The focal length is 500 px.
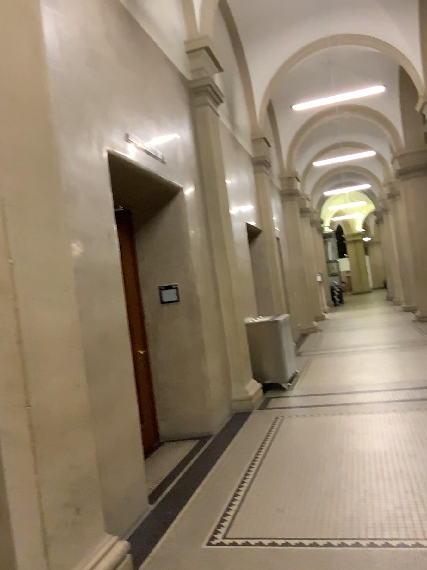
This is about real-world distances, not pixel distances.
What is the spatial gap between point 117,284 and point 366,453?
8.07ft

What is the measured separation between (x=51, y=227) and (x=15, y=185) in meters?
0.28

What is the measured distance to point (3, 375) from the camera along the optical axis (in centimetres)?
231

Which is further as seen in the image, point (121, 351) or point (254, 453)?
point (254, 453)

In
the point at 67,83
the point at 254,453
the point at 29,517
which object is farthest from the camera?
the point at 254,453

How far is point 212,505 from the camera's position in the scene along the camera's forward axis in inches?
142

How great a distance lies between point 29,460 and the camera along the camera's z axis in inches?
92.3

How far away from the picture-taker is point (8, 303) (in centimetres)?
237

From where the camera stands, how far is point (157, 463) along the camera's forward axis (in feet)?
14.5

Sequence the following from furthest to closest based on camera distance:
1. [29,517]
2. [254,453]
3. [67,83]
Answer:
[254,453] > [67,83] > [29,517]

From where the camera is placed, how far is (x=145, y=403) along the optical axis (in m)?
4.47

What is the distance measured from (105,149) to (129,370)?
168cm

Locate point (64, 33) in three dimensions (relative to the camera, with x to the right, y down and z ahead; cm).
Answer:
(-102, -172, 340)

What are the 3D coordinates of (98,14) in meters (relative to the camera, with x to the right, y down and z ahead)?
(-0.92, -2.16, 3.97)

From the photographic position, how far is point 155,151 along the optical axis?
465 centimetres

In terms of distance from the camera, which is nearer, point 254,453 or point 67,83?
point 67,83

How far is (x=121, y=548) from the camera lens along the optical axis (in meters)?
2.89

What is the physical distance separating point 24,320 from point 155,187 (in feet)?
9.21

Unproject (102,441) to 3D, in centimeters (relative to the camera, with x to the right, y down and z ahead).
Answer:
(-70, 100, 323)

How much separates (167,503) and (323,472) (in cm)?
121

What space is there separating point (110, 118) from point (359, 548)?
11.2 feet

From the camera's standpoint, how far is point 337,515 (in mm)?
3205
